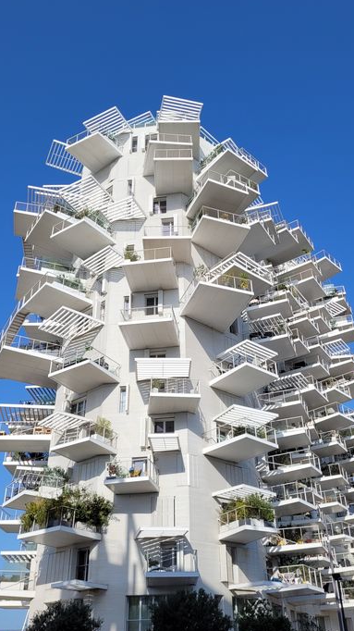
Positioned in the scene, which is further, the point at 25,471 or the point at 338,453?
the point at 338,453

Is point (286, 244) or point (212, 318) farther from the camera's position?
point (286, 244)

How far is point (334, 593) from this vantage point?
3784 cm

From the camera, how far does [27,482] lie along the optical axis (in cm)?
3231

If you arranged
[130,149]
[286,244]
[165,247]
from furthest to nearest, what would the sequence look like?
[286,244], [130,149], [165,247]

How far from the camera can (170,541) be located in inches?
979

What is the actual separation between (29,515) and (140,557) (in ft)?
17.4

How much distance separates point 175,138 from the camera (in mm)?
35848

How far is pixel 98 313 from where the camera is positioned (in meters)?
32.3

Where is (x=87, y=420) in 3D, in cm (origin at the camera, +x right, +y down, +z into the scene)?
(-431, 504, 2769)

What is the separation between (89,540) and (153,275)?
13513mm

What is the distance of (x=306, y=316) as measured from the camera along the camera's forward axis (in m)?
46.7

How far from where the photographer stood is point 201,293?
97.4 feet

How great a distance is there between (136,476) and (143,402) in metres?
4.13

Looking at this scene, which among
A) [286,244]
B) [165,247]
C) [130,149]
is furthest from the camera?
[286,244]

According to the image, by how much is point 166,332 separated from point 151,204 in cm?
973

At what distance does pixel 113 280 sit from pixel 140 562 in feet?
49.5

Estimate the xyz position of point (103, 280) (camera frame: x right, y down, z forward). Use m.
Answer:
(-4.27, -2.01, 33.26)

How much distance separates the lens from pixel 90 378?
2915 cm

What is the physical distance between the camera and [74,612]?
18.0m

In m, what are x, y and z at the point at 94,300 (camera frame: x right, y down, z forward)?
(-4.72, -0.88, 33.07)

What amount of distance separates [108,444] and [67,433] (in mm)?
2832

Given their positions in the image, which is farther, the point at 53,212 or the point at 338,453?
the point at 338,453
